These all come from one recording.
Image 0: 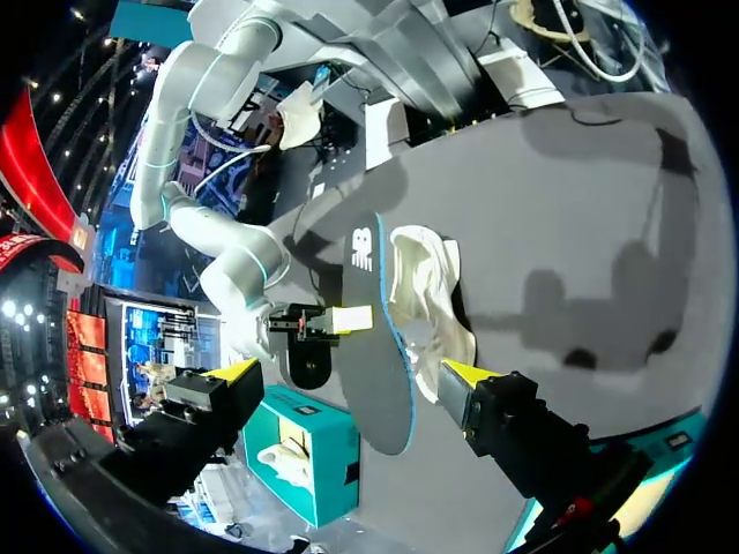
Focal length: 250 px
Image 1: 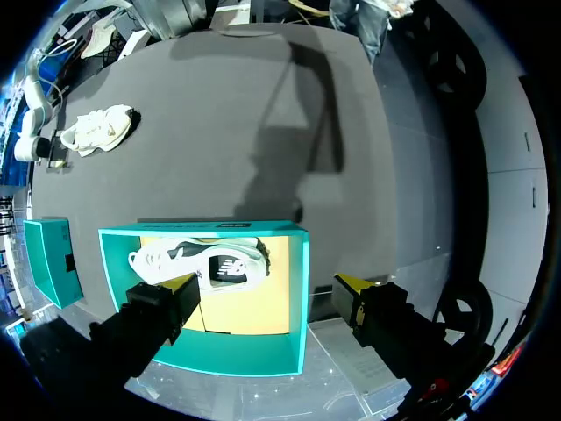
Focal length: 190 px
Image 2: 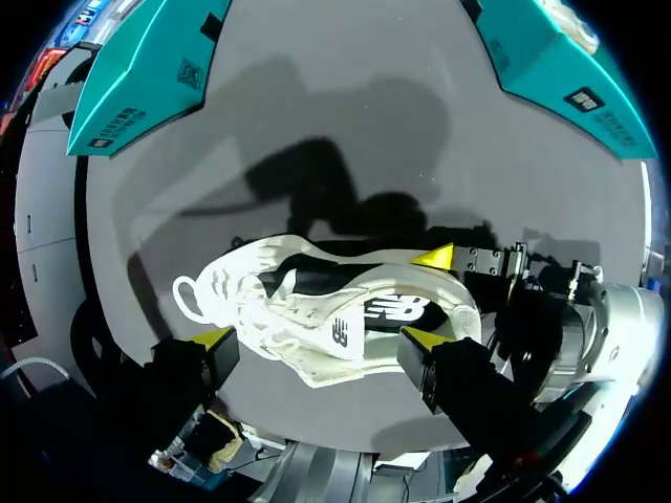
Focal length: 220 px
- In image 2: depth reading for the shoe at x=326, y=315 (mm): 135
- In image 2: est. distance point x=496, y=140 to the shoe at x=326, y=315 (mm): 247
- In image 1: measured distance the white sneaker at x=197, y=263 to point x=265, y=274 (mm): 114
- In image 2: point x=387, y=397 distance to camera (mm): 258
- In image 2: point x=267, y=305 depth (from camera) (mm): 164
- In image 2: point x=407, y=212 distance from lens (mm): 209
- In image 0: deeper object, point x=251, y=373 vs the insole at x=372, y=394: insole at x=372, y=394
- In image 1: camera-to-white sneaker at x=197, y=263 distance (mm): 276
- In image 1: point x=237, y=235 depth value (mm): 241
